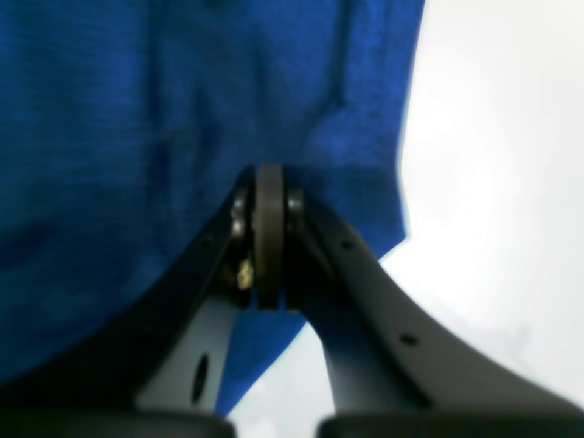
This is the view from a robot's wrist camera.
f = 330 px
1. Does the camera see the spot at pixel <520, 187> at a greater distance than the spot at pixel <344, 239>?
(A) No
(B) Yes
B
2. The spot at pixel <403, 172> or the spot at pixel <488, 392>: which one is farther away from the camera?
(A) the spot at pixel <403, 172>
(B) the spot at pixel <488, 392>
A
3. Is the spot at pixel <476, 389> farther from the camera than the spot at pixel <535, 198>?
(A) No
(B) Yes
A
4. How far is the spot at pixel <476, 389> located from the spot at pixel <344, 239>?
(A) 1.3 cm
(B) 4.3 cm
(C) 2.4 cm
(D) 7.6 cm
B
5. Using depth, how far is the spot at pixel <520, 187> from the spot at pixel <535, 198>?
0.8 cm
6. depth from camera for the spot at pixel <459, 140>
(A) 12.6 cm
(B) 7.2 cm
A
